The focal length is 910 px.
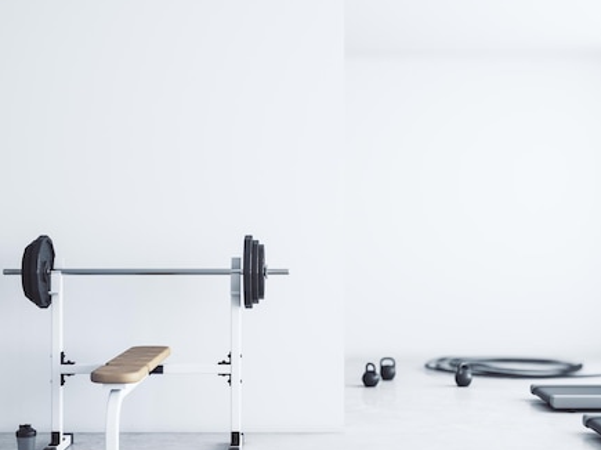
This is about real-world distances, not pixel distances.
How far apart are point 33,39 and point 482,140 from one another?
4.69 metres

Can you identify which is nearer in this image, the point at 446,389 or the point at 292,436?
the point at 292,436

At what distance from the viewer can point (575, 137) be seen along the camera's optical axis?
27.6ft

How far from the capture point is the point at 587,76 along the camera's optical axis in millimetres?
8463

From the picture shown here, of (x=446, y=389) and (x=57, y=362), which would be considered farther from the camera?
(x=446, y=389)

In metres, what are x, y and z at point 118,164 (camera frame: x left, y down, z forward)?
(0.99, -0.32, 4.90)

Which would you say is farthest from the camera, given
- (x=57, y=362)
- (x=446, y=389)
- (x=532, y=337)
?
(x=532, y=337)

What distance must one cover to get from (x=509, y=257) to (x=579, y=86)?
1.73 meters

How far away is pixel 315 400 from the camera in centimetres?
483

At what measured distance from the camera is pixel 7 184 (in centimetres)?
489

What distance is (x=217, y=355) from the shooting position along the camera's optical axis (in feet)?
15.9

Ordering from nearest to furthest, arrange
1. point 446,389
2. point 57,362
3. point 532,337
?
point 57,362
point 446,389
point 532,337

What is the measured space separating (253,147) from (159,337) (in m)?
1.14

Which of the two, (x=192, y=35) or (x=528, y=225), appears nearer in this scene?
(x=192, y=35)

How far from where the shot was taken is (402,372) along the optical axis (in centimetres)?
727

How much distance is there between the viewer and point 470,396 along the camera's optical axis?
20.0ft

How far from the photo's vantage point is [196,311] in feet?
15.9

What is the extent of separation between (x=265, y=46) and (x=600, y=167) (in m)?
4.58

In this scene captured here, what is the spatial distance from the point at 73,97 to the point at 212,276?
1228 mm

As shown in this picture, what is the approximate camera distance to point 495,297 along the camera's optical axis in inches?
326

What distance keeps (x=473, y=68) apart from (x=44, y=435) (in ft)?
17.6

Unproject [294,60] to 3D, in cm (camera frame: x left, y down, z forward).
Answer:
(3, -89, 492)

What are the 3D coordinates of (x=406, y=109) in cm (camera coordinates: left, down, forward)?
(-98, -106, 841)
